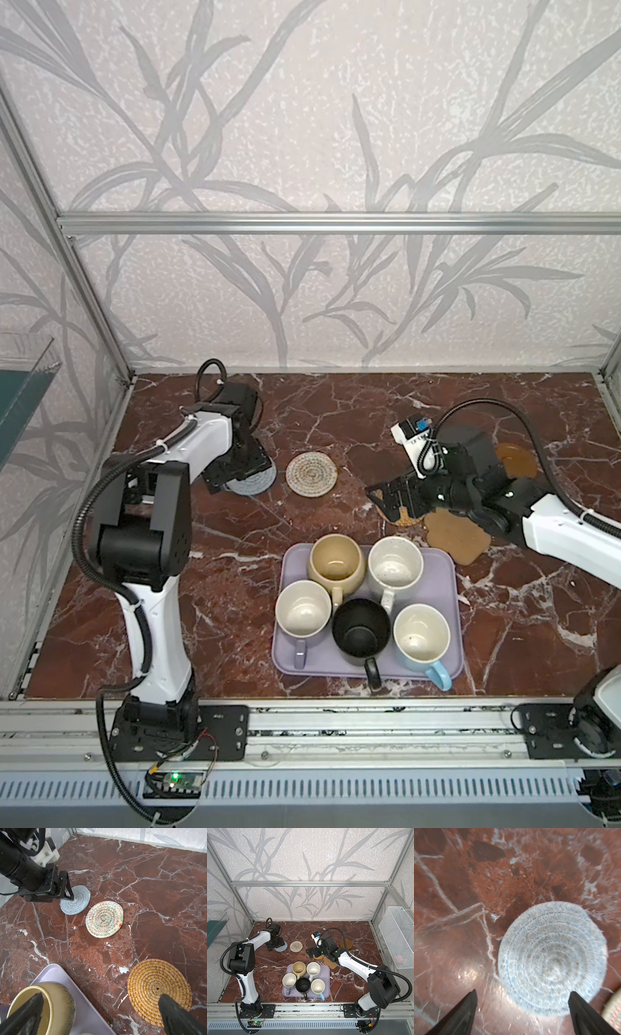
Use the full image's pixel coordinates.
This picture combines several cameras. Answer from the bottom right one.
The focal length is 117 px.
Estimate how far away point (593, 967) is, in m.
0.11
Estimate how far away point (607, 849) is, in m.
0.10
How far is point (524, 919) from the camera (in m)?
0.10
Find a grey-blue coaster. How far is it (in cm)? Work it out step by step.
Position in the image: (552, 959)
Opposite edges: (503, 988), (600, 930)
Apparent span = √((600 − 503)² + (988 − 930)²) = 113 px
True span ≈ 10.5 cm
Depth = focal length × true span / apparent span = 117 × 10.5 / 113 = 10.9 cm
